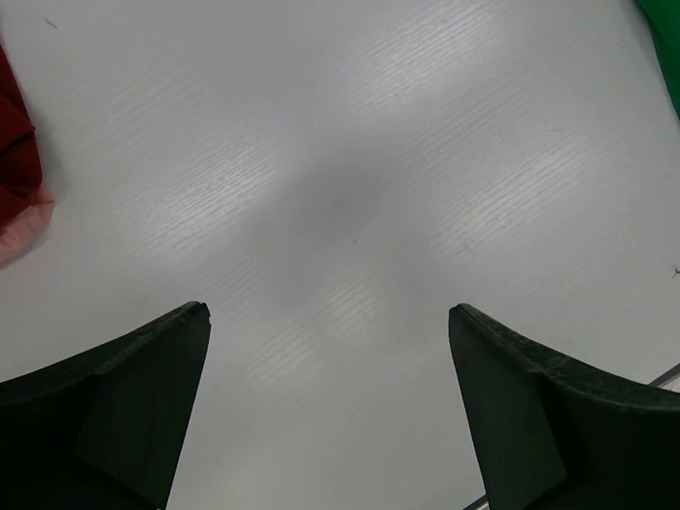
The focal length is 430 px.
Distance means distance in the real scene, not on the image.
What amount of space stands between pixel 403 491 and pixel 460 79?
31.4 centimetres

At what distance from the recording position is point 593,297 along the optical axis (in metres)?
0.331

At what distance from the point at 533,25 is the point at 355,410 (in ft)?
0.990

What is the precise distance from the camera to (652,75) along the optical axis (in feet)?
1.013

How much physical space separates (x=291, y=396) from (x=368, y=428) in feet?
0.214

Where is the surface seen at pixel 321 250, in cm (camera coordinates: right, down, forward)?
(-1.3, -0.3, 30.3)

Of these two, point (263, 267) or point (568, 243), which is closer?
point (263, 267)

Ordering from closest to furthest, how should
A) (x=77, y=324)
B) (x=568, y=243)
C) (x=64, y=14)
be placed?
(x=64, y=14) < (x=77, y=324) < (x=568, y=243)

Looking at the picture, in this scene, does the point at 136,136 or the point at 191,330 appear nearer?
the point at 191,330

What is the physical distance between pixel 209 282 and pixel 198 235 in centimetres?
3.3

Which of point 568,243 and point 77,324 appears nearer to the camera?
point 77,324

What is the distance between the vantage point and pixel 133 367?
97 millimetres

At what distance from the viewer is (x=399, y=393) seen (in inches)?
12.83

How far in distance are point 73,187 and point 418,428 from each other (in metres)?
0.298

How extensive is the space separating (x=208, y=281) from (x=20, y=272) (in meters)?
0.120

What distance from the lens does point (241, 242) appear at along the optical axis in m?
0.296

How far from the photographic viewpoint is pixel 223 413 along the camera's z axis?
1.027 feet

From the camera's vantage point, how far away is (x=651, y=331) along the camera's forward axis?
0.342 metres

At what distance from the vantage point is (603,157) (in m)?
0.314

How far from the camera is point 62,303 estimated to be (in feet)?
0.949

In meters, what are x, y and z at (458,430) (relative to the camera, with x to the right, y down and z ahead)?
(0.093, 0.139, 0.337)

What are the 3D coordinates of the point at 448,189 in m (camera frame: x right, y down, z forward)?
(0.077, -0.046, 0.306)

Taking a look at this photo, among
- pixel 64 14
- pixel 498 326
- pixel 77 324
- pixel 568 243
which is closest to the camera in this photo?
pixel 498 326
